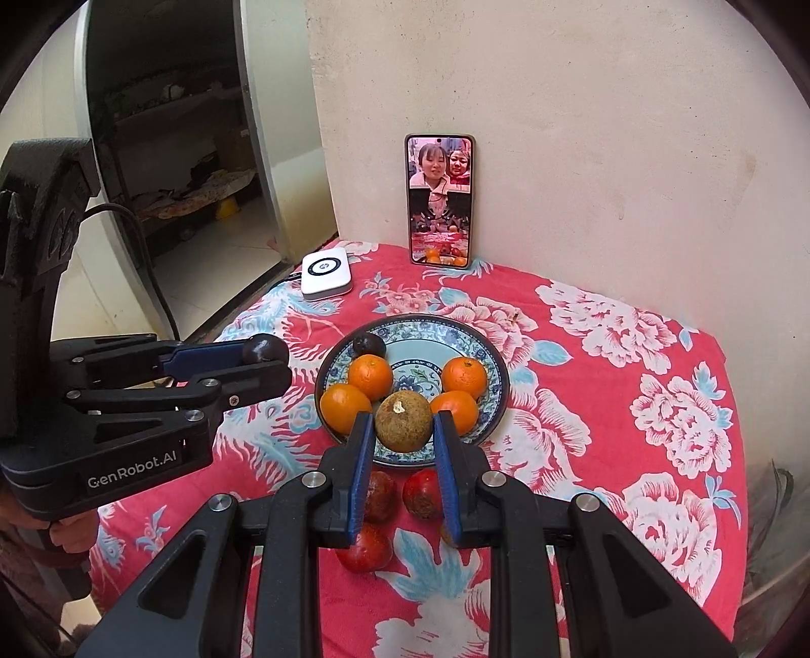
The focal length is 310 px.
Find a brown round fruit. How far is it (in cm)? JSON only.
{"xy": [403, 421], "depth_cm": 11.3}
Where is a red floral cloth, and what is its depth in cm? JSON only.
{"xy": [633, 379], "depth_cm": 22.9}
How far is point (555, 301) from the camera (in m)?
0.317
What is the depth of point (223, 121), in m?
2.323
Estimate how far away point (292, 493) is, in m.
0.071
